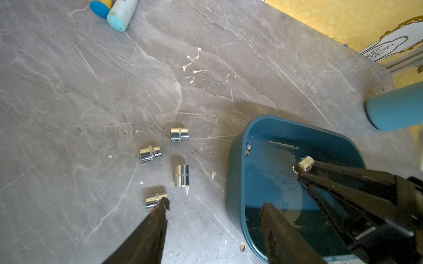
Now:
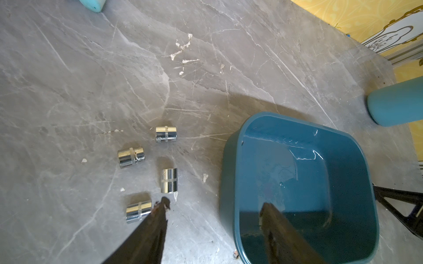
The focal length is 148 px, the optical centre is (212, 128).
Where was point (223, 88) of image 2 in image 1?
[229, 95]
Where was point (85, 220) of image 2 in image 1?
[110, 208]
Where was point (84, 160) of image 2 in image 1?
[110, 156]
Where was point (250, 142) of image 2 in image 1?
[253, 143]
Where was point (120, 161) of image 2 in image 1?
[141, 157]
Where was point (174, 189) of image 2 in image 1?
[187, 183]
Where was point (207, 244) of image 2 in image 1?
[215, 236]
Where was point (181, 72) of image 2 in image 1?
[191, 81]
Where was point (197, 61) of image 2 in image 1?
[205, 72]
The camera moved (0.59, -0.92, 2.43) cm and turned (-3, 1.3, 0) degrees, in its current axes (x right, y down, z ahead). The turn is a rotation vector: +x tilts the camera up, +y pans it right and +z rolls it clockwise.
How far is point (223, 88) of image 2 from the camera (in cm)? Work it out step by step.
In image 1: (229, 95)
Lens distortion: small
Corrected for the turn = (229, 95) rotated by (3, -1.3, 0) degrees = (226, 87)
Shift in x = 226 - 223 = 3 px, too small to triangulate
Estimated depth ~ 24.6 cm
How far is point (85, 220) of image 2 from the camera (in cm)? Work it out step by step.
In image 1: (110, 208)
Lens distortion: small, but non-square pixels can throw off triangulation
Estimated depth ~ 15.0 cm
